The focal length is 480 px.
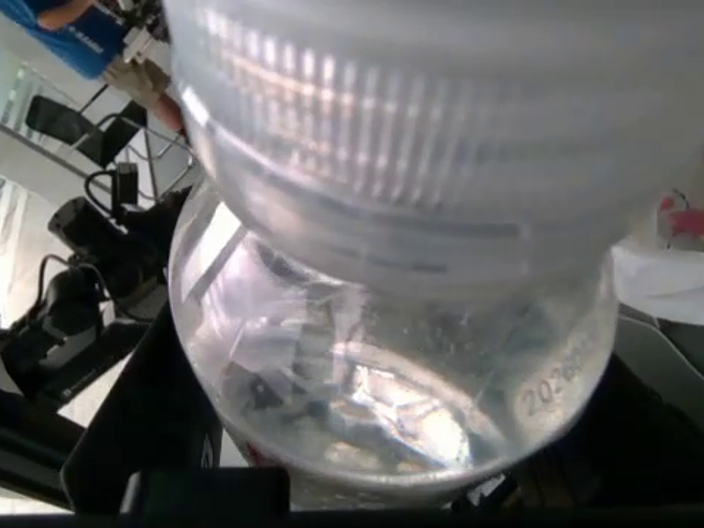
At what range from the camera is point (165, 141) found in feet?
9.095

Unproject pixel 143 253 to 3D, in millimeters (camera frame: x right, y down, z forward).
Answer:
(-216, -12, 475)

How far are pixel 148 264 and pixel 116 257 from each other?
3.2 cm

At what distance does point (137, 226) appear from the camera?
477mm

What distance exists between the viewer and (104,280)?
1.515 feet

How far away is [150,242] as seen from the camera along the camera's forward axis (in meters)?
0.478

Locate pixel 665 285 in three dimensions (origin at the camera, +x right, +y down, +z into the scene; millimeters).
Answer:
(300, 20, 484)

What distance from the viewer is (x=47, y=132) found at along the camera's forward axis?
2.203m

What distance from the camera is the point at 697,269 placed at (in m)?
0.458

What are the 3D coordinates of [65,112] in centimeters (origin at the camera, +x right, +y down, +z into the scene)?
(-151.8, -80.7, 237.9)

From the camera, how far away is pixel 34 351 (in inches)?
18.20

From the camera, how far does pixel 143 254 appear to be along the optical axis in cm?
47.5

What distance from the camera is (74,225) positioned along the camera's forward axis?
435 mm
